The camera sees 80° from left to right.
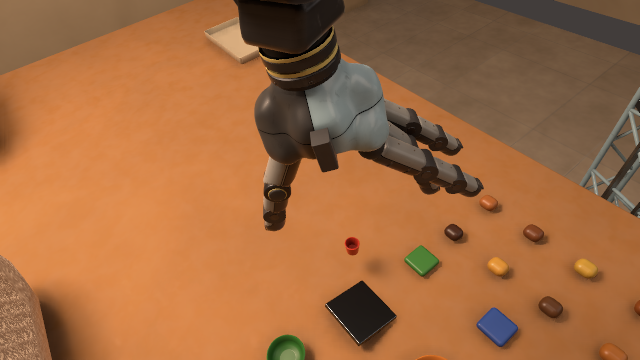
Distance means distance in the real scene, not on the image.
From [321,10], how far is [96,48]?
1.710 meters

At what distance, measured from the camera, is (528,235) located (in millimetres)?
802

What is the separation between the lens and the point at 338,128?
0.294 meters

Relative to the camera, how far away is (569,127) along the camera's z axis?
2.135 m

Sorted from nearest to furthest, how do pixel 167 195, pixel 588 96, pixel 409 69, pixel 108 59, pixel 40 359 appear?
pixel 40 359
pixel 167 195
pixel 108 59
pixel 588 96
pixel 409 69

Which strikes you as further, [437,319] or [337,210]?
[337,210]

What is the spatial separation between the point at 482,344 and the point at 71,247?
0.934 m

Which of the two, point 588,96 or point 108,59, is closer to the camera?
point 108,59

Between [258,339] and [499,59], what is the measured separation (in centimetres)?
259.6

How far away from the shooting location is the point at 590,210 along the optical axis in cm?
84.6

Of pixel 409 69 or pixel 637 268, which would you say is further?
pixel 409 69

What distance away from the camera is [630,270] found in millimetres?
748

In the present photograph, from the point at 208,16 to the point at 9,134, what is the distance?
0.900 meters

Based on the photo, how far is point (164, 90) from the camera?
1.342 m

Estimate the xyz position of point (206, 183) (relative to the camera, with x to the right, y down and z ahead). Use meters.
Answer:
(-0.303, 0.009, 1.021)

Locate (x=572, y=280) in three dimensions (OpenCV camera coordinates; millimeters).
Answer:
(493, 196, 746)

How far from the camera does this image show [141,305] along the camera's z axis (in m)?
0.805

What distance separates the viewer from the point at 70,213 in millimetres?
999

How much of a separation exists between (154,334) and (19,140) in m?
0.908

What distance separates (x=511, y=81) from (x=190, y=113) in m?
2.097

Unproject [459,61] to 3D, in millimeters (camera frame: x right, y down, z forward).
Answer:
(973, -827, 2667)

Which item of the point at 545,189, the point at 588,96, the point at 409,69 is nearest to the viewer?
the point at 545,189

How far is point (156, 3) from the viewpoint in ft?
7.719
